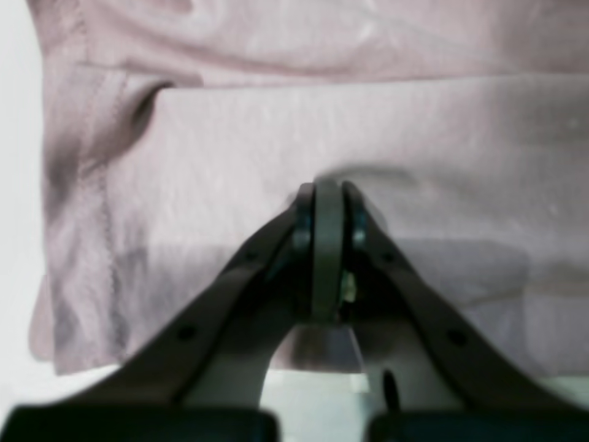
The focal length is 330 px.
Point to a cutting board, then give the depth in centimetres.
cutting board not found

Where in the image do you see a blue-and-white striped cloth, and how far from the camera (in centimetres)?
no blue-and-white striped cloth in view

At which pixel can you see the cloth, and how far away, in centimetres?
(481, 171), 12.4 centimetres

